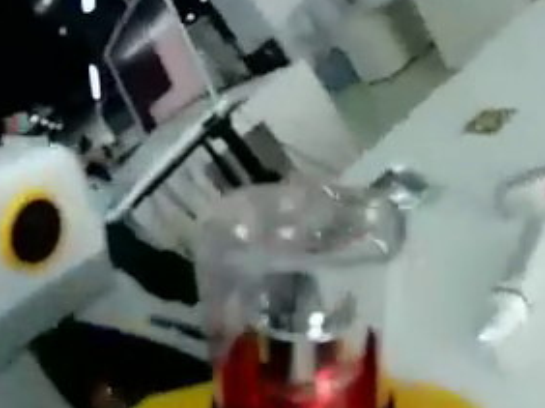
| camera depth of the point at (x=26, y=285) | 0.112 m |
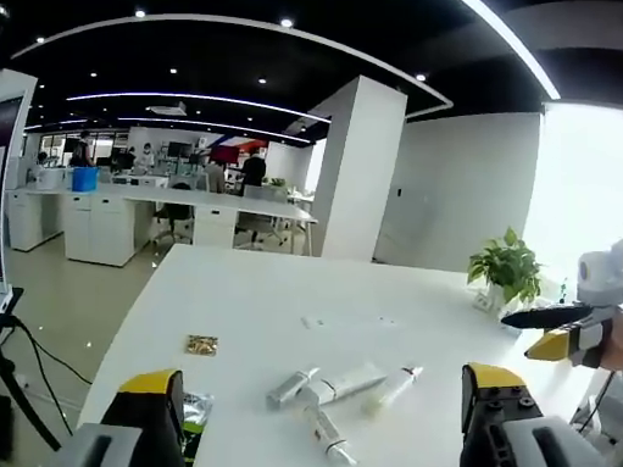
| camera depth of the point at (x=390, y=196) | 3.858 m |
